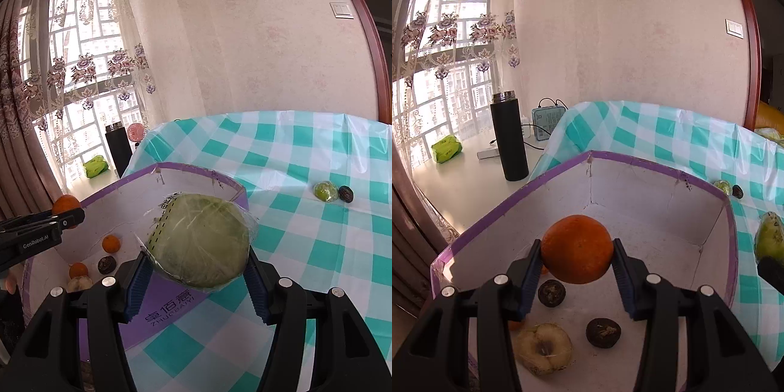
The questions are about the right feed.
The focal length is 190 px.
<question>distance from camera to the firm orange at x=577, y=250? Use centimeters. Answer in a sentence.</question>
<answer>Seen from the camera, the firm orange at x=577, y=250 lies at a depth of 9.7 centimeters.</answer>
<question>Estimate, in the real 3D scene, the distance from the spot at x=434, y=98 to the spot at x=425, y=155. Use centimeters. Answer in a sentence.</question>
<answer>Measured in 3D, the distance from the spot at x=434, y=98 to the spot at x=425, y=155 is 32.7 centimeters.</answer>
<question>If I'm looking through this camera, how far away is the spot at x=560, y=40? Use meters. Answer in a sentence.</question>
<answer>The depth of the spot at x=560, y=40 is 0.618 meters.</answer>
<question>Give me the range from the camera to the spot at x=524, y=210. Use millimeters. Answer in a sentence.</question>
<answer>The estimated depth of the spot at x=524, y=210 from the camera is 246 millimeters.</answer>
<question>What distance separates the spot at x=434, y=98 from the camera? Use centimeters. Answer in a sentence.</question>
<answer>From the lens, the spot at x=434, y=98 is about 64.8 centimeters away.</answer>
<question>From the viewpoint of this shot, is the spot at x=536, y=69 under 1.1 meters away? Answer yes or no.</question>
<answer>yes</answer>
